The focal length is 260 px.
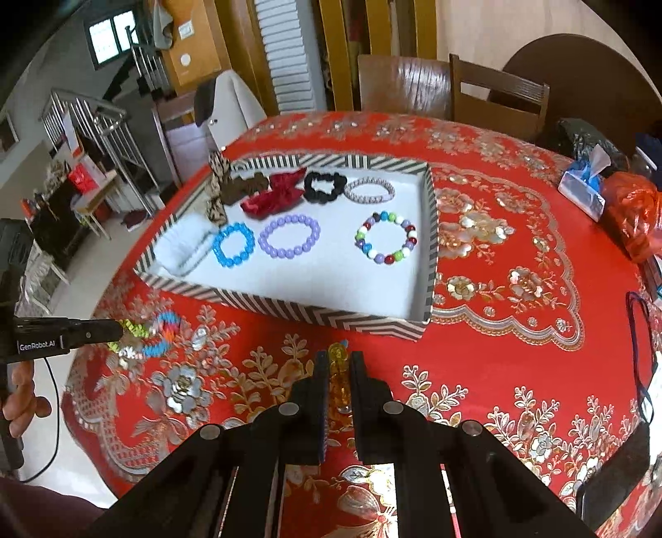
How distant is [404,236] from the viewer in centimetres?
25.9

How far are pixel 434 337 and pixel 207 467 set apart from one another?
0.627 ft

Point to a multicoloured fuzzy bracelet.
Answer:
(159,332)

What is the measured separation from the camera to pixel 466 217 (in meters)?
0.273

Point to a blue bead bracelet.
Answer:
(232, 244)

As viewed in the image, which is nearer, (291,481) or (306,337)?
(291,481)

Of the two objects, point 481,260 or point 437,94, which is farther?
point 437,94

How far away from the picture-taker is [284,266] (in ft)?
0.838

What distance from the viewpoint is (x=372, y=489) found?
0.142 m

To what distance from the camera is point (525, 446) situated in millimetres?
135

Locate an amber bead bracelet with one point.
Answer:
(340, 374)

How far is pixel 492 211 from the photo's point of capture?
0.277 metres

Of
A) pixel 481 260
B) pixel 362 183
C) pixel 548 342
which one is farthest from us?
pixel 362 183

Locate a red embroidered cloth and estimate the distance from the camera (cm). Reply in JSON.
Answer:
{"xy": [517, 248], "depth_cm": 24.0}

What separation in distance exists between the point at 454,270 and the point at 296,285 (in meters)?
0.157

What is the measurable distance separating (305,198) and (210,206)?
133 mm

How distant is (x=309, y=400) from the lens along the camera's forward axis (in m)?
0.085

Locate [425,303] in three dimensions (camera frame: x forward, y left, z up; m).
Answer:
(0.191, -0.072, -0.008)

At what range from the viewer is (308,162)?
12.60 inches

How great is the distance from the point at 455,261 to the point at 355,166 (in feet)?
0.594

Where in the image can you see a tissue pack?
[582, 186]

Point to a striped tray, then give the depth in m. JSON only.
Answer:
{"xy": [289, 305], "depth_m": 0.192}

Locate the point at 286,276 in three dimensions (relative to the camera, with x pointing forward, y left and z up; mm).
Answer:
(248, 46, 17)
